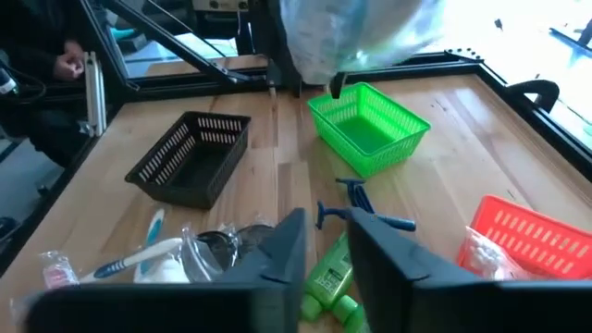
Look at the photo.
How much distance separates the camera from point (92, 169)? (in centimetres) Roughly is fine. 45 cm.
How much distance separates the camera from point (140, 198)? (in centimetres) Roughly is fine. 40 cm.
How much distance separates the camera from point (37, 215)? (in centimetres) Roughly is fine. 39 cm.
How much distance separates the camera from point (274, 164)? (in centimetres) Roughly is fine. 44 cm.
